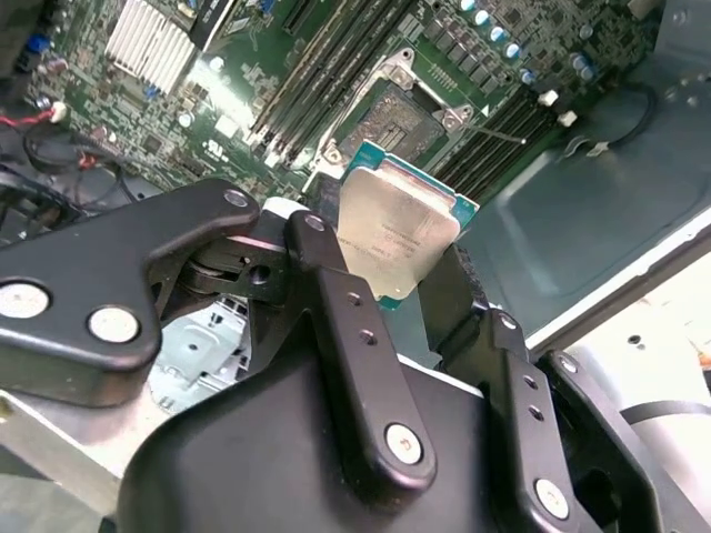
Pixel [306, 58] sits 28.3 cm from the camera.
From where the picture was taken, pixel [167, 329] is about 30.9 cm away.
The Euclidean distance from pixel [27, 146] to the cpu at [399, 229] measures 30.5 cm.
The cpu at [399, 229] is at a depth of 14.5 cm.
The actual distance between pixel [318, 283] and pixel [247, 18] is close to 21.4 cm.
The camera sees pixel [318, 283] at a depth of 8.6 cm.
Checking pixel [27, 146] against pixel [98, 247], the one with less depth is pixel [98, 247].
